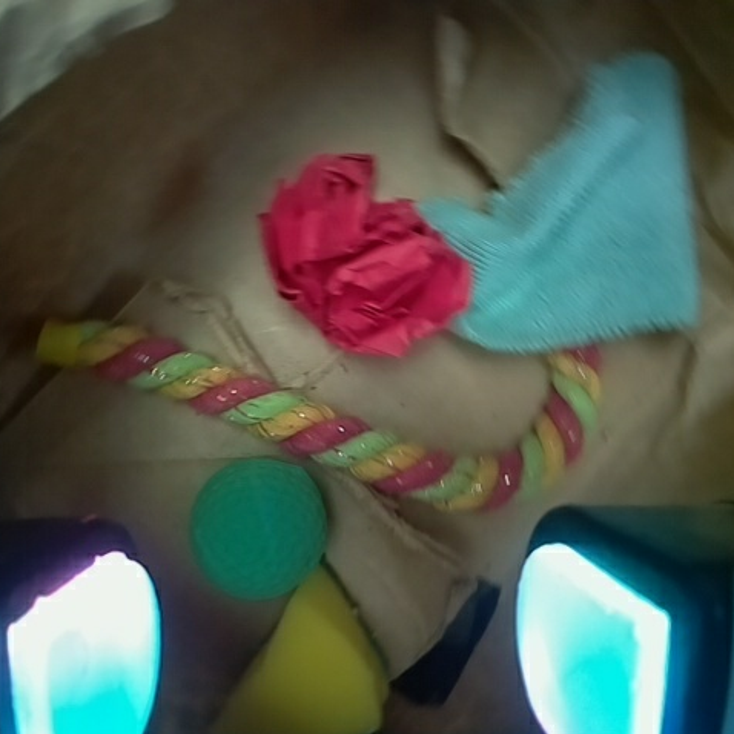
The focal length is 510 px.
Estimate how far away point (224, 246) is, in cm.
18.5
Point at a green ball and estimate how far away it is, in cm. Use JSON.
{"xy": [258, 530], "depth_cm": 15.3}
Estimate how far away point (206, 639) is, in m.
0.178
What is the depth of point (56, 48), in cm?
6.5
